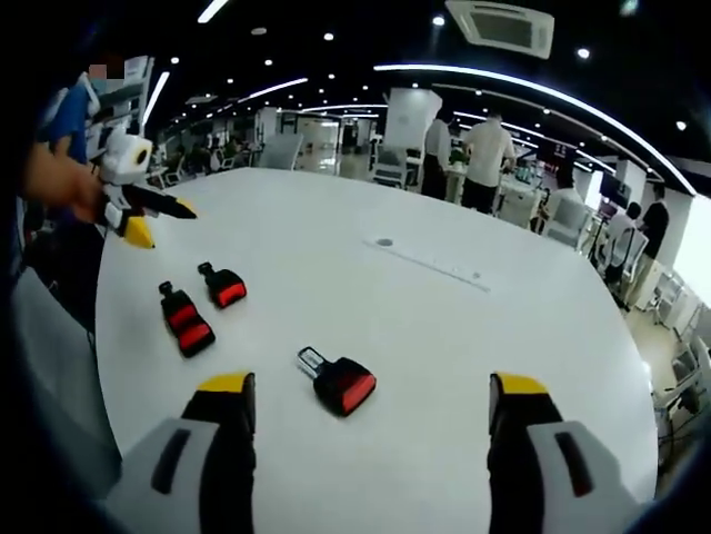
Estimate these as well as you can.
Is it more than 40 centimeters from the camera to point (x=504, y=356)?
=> nope
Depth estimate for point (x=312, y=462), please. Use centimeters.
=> 15.1
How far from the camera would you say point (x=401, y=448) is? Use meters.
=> 0.169
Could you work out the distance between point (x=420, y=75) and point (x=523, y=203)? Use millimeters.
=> 3756
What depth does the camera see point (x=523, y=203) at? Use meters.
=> 2.157
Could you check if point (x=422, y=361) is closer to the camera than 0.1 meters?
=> nope
